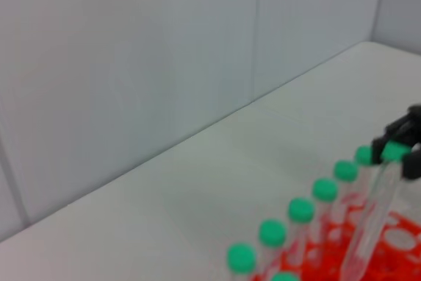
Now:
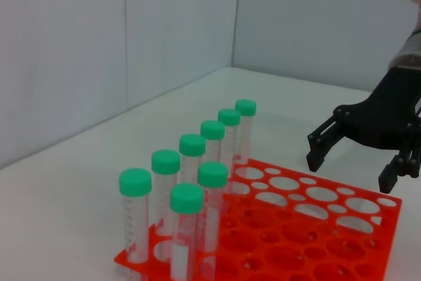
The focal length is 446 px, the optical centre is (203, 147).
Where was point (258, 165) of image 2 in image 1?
hidden
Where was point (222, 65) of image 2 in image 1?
[360, 40]
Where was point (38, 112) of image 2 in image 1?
[170, 115]
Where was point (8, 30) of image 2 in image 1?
[148, 51]
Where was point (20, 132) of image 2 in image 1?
[154, 134]
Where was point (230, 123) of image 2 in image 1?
[345, 178]
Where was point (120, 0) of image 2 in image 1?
[253, 0]
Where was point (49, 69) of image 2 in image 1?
[182, 78]
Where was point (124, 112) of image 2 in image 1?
[249, 104]
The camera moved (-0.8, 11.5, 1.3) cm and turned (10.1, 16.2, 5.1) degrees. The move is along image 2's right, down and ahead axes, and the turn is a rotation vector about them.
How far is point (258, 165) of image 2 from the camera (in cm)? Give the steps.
In image 1: hidden, so can't triangulate
Depth by eye ≈ 45.5 cm
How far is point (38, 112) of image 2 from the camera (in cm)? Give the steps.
In image 1: (170, 115)
Lens distortion: small
Without the rotation = (170, 115) rotated by (-10.1, -16.2, -5.1) degrees = (37, 204)
Shift in y = 204 - 112 = 92 px
Pixels from centre = 204 - 147 = 57 px
Depth = (focal length × move down - pixels from centre × move ahead) / shift = (446 × 11.5 - 57 × 1.3) / 92 = (5129 - 74.1) / 92 = 5054.9 / 92 = 54.9 cm
